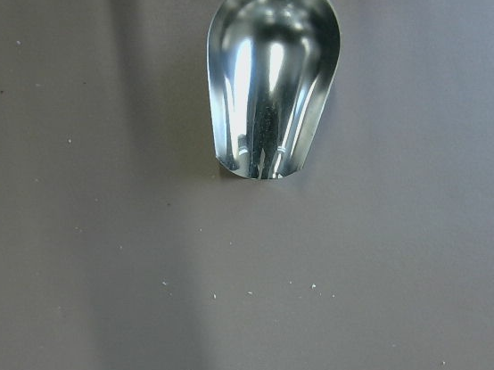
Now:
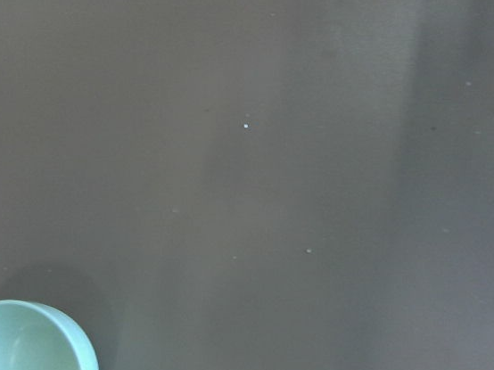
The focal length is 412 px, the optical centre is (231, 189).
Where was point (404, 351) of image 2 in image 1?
[37, 296]
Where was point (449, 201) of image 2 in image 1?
[34, 154]
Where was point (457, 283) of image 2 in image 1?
[61, 223]
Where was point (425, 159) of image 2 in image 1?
[4, 123]
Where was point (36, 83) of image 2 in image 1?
out of view
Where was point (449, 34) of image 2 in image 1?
out of view
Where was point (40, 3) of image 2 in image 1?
out of view
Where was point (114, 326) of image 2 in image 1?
out of view
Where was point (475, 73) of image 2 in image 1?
[22, 32]
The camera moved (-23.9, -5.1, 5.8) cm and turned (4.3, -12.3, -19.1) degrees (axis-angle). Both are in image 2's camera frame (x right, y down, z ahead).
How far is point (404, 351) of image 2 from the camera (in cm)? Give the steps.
Same point in image 1: (37, 296)
Lens distortion: small
Without the rotation = (37, 296) rotated by (-4.3, 12.3, 19.1) degrees = (106, 268)
Parallax in x = 106 - 404 = -298 px
Pixels from centre = 106 - 231 = -125 px
Depth = (focal length * move right - pixels from centre * move ahead) / parallax = (412 * (-23.9) - (-125) * 5.8) / (-298) = (-9846.8 - (-725)) / (-298) = -9121.8 / (-298) = 30.6 cm
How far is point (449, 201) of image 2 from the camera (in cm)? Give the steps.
Same point in image 1: (34, 154)
Lens distortion: small
Without the rotation = (34, 154) rotated by (-4.3, 12.3, 19.1) degrees = (149, 142)
Parallax in x = 149 - 449 = -300 px
Pixels from centre = 149 - 231 = -82 px
Depth = (focal length * move right - pixels from centre * move ahead) / parallax = (412 * (-23.9) - (-82) * 5.8) / (-300) = (-9846.8 - (-475.6)) / (-300) = -9371.2 / (-300) = 31.2 cm
